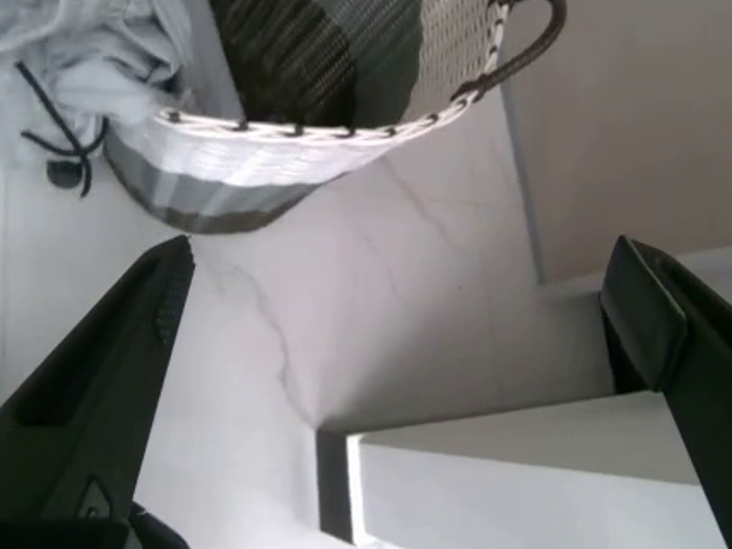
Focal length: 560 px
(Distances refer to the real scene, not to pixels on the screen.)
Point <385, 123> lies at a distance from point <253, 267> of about 31 cm.
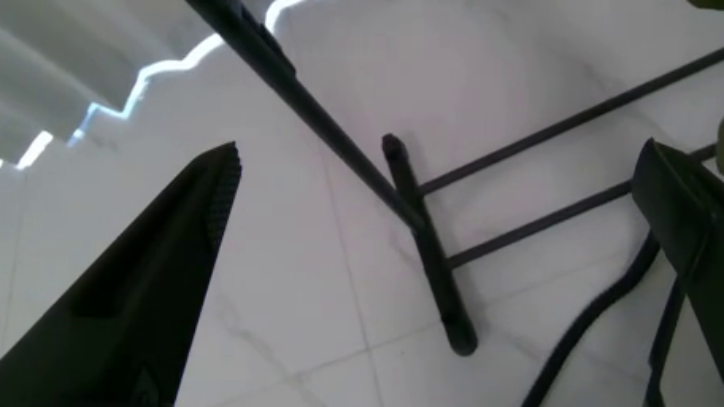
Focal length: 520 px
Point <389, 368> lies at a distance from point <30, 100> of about 104 cm.
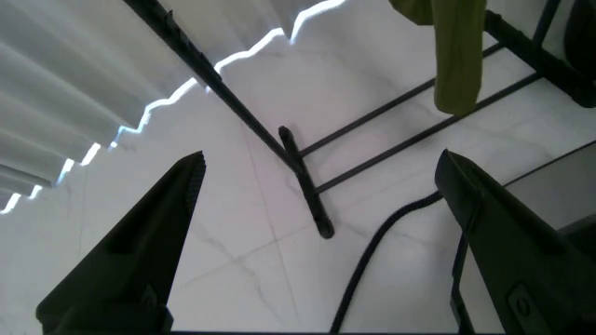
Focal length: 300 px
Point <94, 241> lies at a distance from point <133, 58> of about 73 cm.
